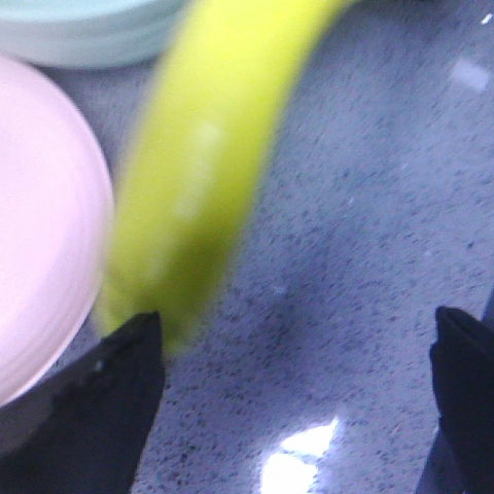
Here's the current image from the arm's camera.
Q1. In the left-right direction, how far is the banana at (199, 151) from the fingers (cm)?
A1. Left 2.4 centimeters

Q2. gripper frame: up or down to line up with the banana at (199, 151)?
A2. Up

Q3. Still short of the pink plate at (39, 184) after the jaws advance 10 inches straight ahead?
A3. No

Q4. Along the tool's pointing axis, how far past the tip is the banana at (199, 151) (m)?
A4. 0.028 meters

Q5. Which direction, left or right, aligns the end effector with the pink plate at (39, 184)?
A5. Left

